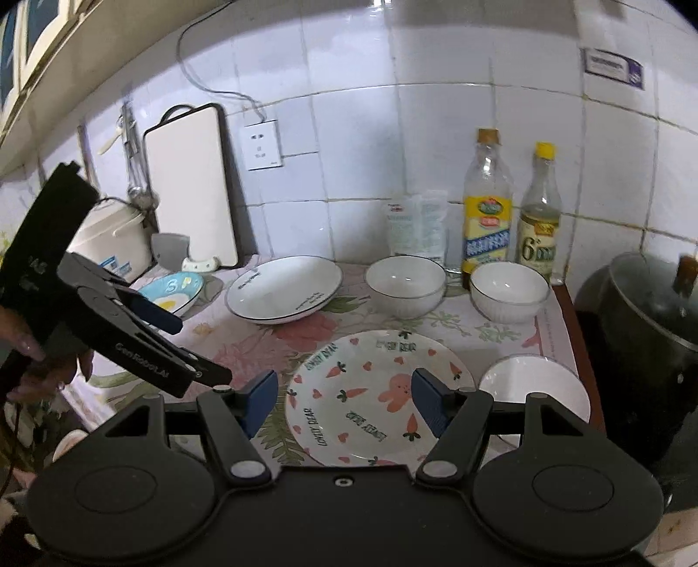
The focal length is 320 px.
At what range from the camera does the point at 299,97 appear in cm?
49.1

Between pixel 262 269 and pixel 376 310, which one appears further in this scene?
pixel 262 269

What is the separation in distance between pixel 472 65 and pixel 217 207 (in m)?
0.56

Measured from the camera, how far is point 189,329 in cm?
52.0

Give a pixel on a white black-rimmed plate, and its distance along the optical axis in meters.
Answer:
(284,288), 0.581 meters

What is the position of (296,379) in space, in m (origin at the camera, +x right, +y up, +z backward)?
(-0.054, -0.087, -0.356)

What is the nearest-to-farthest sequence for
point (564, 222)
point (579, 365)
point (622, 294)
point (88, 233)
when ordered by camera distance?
point (622, 294) < point (579, 365) < point (564, 222) < point (88, 233)

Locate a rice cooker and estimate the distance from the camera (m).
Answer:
[114, 240], 0.636 m

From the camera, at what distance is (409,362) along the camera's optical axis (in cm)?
38.6

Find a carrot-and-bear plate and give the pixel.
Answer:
(374, 397)

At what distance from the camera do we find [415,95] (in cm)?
43.2

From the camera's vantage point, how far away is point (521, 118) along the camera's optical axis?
0.39 metres

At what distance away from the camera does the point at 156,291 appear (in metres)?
0.63

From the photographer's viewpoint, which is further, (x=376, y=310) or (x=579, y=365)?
(x=376, y=310)

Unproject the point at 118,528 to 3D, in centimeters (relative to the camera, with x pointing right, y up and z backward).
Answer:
(-3.7, -3.7, -3.3)

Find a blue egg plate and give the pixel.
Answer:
[175,292]

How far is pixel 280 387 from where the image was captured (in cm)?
38.9

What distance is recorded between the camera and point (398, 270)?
508 millimetres

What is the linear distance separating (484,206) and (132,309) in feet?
1.54

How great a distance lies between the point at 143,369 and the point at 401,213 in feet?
1.52

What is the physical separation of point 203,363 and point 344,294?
0.36m
